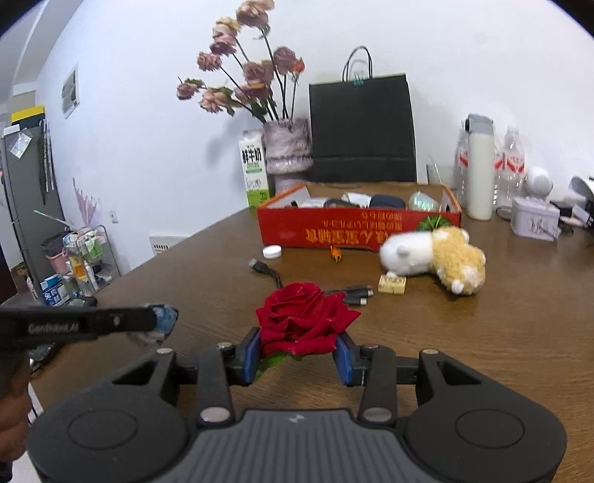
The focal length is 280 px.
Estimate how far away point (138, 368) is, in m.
0.074
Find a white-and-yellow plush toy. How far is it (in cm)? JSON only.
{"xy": [434, 256], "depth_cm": 29.9}
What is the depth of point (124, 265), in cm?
157.1
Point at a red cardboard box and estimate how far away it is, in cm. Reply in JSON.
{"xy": [334, 230], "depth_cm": 41.9}
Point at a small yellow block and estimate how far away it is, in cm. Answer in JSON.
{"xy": [392, 284], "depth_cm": 30.1}
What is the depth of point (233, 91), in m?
0.640
